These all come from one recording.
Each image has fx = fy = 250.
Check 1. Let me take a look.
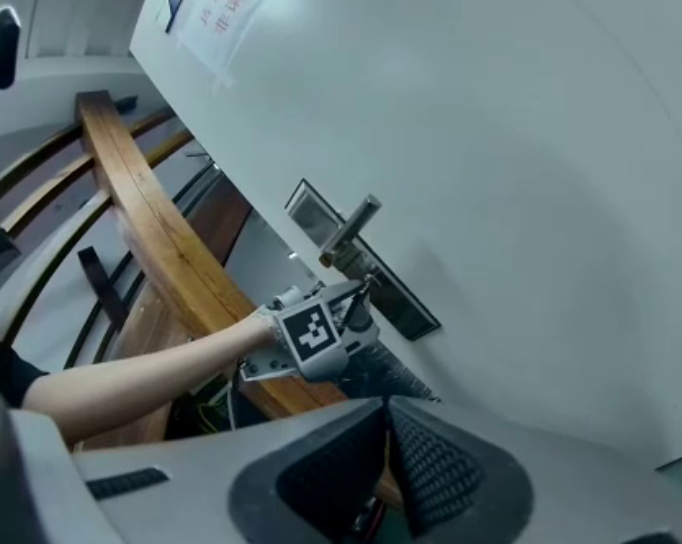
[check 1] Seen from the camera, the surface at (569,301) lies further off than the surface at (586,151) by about 7.0 centimetres.
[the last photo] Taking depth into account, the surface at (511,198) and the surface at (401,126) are 17.1 centimetres apart.
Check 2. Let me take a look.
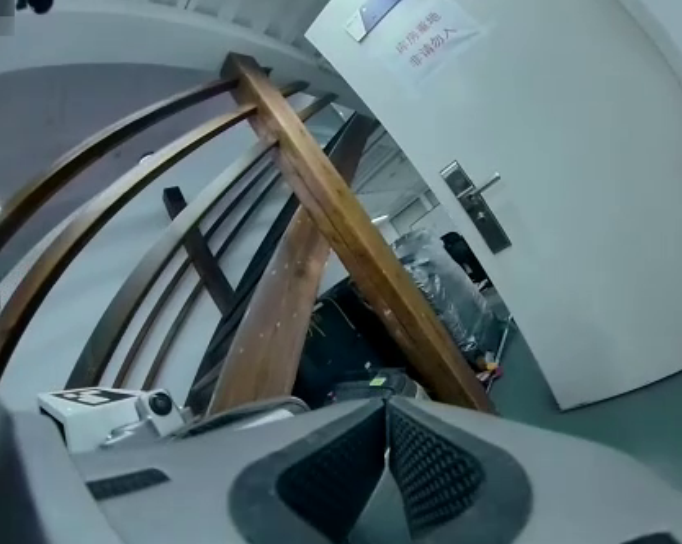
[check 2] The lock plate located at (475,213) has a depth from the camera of 73.5 centimetres.
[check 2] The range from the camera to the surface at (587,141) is 45.1 centimetres.
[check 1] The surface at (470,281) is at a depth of 32.8 centimetres.
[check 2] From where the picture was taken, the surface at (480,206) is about 71.9 centimetres away.
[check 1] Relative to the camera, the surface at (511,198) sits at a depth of 26.0 centimetres.
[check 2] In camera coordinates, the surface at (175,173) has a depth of 213.8 centimetres.
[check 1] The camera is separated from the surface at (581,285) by 24.4 centimetres.
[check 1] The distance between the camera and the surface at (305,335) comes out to 26.2 centimetres.
